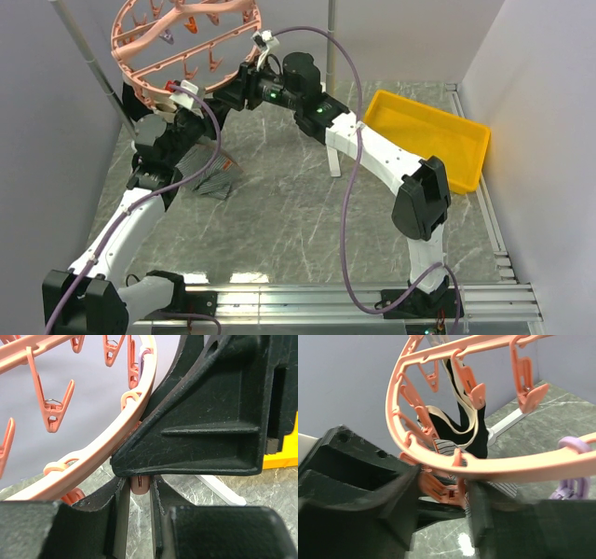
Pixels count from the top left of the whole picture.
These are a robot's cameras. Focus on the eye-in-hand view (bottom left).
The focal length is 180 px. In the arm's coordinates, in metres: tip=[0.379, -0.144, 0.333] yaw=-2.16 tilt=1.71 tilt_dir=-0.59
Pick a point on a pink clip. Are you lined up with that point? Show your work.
Pink clip: at (140, 483)
Going straight down, the gripper lands at: (140, 469)
Gap right in the image ≈ 0.002 m
Gap up in the image ≈ -0.035 m
Image right, in the arm's axes = (cos(yaw), sin(yaw)) = (cos(-2.16), sin(-2.16)) = (-0.556, -0.831)
Image up, in the arm's axes = (-sin(yaw), cos(yaw)) = (0.831, -0.556)
Move = gap right × image right + gap up × image up = 0.002 × (-0.556, -0.831) + (-0.035) × (0.831, -0.556) = (-0.030, 0.018) m
Target = tip + move = (0.379, -0.144) + (-0.030, 0.018) = (0.349, -0.126) m
Length of the move = √((-0.030)² + 0.018²) = 0.035 m
Lined up (within 0.02 m)? 0.035 ≥ 0.02, so no
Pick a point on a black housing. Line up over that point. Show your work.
Black housing: at (219, 404)
Going straight down, the gripper lands at: (140, 469)
Gap right in the image ≈ 0.044 m
Gap up in the image ≈ -0.012 m (as if seen from straight overhead; perspective puts the point's pixel above the landing spot)
Image right, in the arm's axes = (cos(yaw), sin(yaw)) = (cos(-2.16), sin(-2.16)) = (-0.556, -0.831)
Image up, in the arm's axes = (-sin(yaw), cos(yaw)) = (0.831, -0.556)
Move = gap right × image right + gap up × image up = 0.044 × (-0.556, -0.831) + (-0.012) × (0.831, -0.556) = (-0.034, -0.030) m
Target = tip + move = (0.379, -0.144) + (-0.034, -0.030) = (0.345, -0.174) m
Length of the move = √((-0.034)² + (-0.030)²) = 0.045 m
Lined up before the move (within 0.02 m)? 0.045 ≥ 0.02, so no
